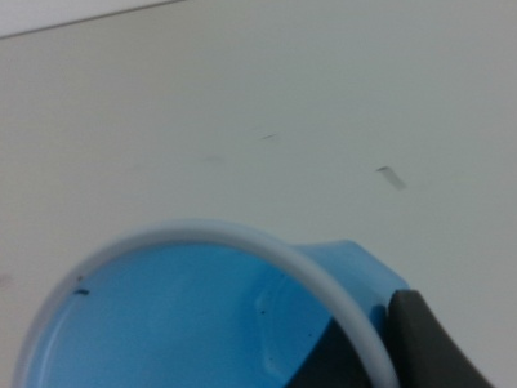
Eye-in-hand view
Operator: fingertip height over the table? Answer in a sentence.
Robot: The tips are 169 millimetres up.
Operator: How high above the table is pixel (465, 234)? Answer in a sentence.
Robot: It's 0 millimetres up.
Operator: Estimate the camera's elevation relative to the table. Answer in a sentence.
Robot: The camera is at 292 millimetres.
